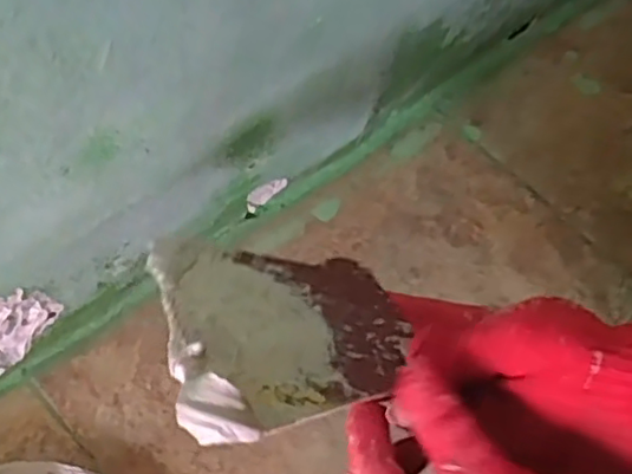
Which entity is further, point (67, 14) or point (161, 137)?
point (161, 137)

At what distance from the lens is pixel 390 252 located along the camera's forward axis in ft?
1.895

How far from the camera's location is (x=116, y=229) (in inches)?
17.98

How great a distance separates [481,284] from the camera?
57.6 cm

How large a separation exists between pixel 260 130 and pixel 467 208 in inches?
7.54

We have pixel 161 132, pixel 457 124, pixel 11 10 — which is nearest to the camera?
pixel 11 10

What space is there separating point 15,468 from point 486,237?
1.258 feet

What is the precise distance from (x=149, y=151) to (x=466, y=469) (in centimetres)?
25.0

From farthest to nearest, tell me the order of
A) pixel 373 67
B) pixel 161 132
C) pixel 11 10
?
pixel 373 67 > pixel 161 132 > pixel 11 10

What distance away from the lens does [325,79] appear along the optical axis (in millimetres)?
525

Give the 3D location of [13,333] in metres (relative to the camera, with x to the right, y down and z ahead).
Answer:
(-0.189, 0.060, 0.446)

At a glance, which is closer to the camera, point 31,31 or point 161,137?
point 31,31

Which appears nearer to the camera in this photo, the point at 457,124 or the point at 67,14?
the point at 67,14

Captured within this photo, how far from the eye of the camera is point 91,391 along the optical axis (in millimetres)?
478

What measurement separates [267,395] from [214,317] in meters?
0.060

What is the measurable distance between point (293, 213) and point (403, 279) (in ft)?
0.328

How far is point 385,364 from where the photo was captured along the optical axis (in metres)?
0.347

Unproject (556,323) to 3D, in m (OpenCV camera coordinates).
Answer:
(0.102, 0.038, 0.329)

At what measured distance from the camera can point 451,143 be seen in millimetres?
648

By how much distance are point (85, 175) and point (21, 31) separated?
0.102 m

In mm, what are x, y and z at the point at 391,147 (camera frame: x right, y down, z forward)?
(60, -72, 642)

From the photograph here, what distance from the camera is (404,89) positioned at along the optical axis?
24.59 inches

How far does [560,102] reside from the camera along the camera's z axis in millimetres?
689
